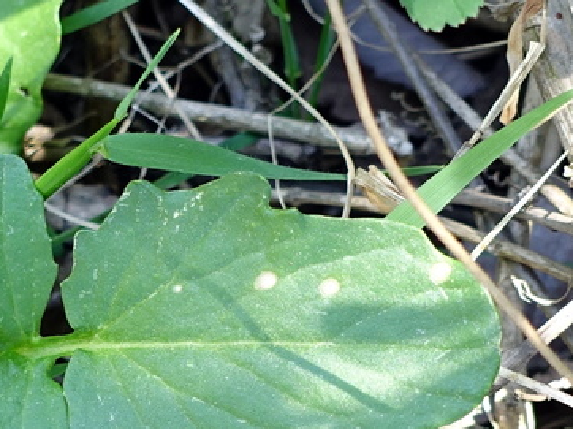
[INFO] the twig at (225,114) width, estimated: 0.3 cm
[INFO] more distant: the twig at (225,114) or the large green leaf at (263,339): the twig
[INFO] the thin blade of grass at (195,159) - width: 0.4 cm
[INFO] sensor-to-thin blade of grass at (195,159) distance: 21.5 cm
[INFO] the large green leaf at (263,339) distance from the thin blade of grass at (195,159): 3.3 cm
